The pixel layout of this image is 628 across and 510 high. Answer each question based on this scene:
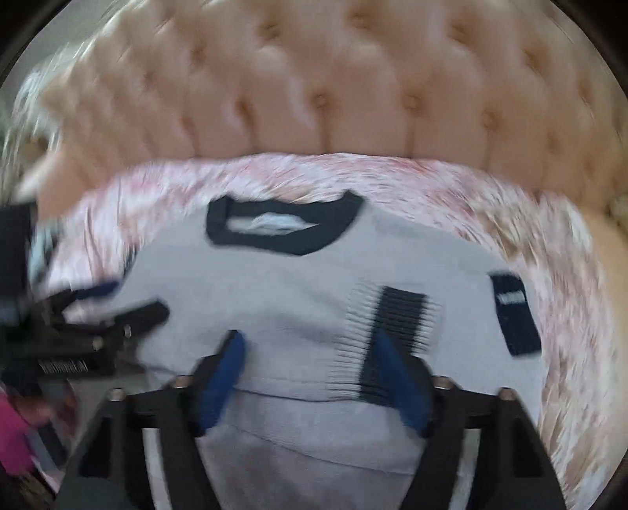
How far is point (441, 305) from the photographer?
0.386ft

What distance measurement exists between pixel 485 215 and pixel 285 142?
313 millimetres

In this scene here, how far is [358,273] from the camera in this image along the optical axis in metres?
0.137

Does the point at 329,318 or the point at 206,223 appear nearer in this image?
the point at 329,318

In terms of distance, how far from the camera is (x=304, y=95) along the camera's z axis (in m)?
0.298

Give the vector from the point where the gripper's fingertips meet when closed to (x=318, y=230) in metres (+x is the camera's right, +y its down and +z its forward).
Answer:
(0.005, -0.060, 0.036)

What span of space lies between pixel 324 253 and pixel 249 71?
0.336 metres

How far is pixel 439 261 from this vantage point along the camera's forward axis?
0.138 meters

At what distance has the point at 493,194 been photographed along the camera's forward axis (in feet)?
0.692

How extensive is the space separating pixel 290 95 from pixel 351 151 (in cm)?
13.3

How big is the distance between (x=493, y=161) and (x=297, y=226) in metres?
0.374

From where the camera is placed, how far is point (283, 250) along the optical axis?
0.155 metres

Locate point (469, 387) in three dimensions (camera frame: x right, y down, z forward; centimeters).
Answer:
(7.6, 5.8, 8.6)

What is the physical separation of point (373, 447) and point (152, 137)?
0.598 metres

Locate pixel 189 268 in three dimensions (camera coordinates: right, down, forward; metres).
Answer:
(-0.084, 0.002, 0.154)

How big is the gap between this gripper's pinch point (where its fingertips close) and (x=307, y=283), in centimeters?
2.7

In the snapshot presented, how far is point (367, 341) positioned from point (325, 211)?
10.7cm

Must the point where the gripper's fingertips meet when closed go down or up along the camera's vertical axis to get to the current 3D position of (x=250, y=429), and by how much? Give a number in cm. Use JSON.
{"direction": "down", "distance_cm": 4.0}

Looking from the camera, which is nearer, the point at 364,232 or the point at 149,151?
the point at 364,232

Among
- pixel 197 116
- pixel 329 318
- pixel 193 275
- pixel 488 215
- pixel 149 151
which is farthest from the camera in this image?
pixel 149 151

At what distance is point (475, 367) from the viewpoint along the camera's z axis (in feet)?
0.302

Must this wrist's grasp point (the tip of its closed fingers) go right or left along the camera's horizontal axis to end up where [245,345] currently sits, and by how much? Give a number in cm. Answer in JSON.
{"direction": "left", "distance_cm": 3.3}

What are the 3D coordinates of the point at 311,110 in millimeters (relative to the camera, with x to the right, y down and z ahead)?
(3, -236, 314)

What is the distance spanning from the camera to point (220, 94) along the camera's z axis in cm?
31.0

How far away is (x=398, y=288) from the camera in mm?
127

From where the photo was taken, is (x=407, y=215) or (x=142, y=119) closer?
(x=407, y=215)

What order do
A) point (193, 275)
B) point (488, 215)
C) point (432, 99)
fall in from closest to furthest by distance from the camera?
point (193, 275) → point (488, 215) → point (432, 99)
